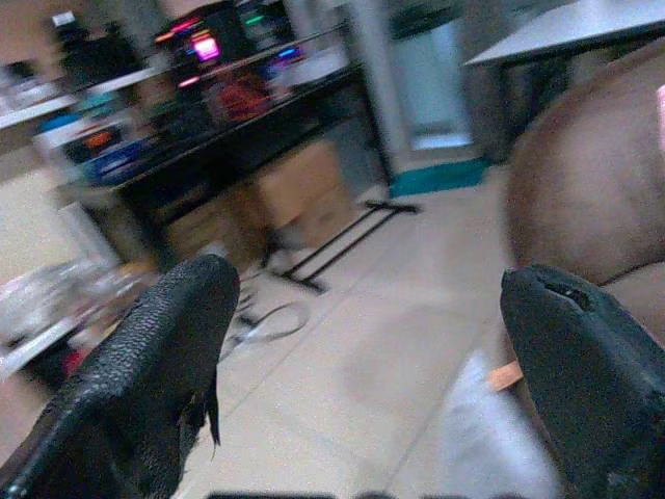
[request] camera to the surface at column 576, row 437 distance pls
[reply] 7.4 cm
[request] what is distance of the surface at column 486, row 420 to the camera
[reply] 60.4 cm
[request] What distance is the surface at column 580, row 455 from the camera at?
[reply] 7.3 cm
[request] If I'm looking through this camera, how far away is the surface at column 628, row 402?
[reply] 6.2 cm
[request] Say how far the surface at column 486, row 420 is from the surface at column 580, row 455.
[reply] 59.5 cm
